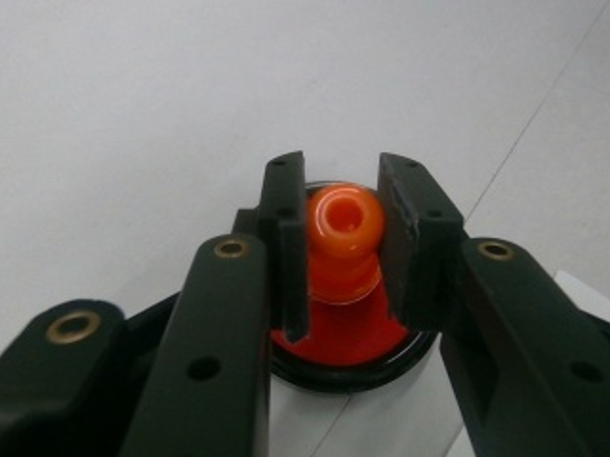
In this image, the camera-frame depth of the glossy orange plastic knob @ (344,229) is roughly 9.9 centimetres.
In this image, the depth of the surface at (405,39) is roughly 20.0 centimetres.
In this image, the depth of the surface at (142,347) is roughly 6.7 centimetres.
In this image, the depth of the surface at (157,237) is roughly 14.2 centimetres.
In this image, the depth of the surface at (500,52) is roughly 19.8 centimetres.
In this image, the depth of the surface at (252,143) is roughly 16.4 centimetres.
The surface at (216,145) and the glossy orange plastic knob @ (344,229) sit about 8.4 centimetres from each other.
